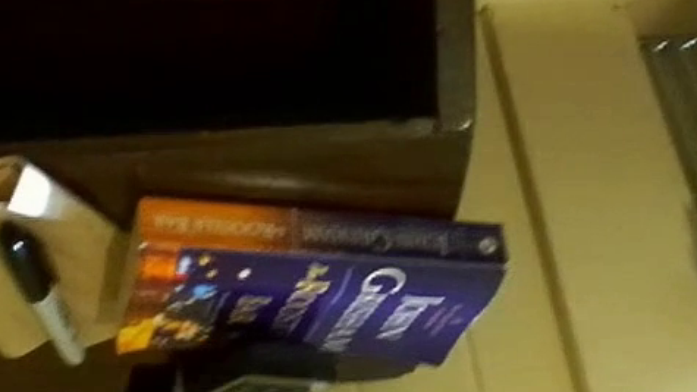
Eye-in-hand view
### Longest visible extent of the book seen at (x=358, y=284)? A rough figure will do.
189 millimetres

